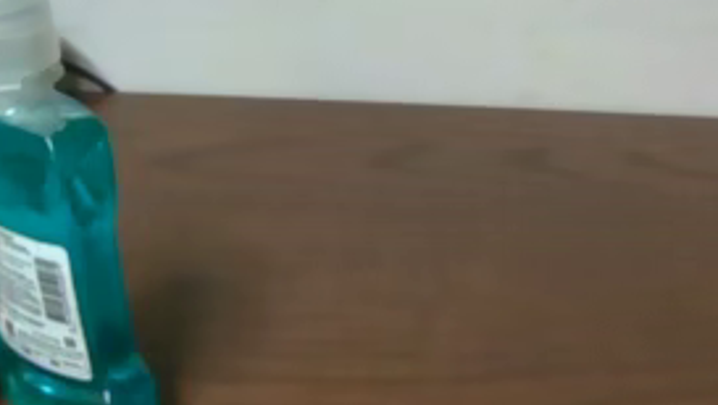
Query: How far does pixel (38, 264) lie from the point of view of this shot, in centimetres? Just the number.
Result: 27.9
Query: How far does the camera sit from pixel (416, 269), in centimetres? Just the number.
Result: 43.4
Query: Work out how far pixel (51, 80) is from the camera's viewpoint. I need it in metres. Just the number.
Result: 0.266
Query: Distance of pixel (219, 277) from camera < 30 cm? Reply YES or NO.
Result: NO.
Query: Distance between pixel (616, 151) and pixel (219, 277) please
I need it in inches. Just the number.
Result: 11.2
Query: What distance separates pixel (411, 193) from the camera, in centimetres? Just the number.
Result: 50.4
